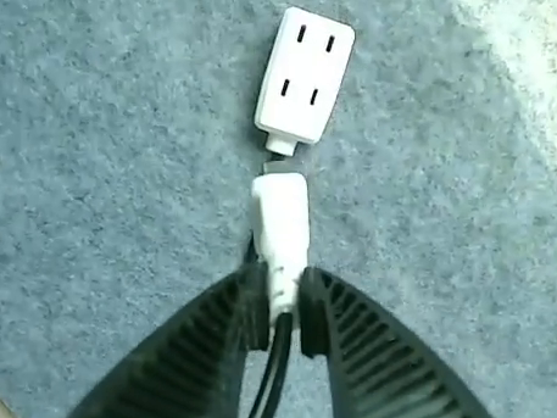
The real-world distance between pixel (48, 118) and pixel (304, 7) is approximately 0.11 m.
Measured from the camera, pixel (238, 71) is 0.23 m away.
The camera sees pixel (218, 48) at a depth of 0.23 m.
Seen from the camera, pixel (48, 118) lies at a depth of 0.23 m.
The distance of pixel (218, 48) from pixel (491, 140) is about 0.12 m.
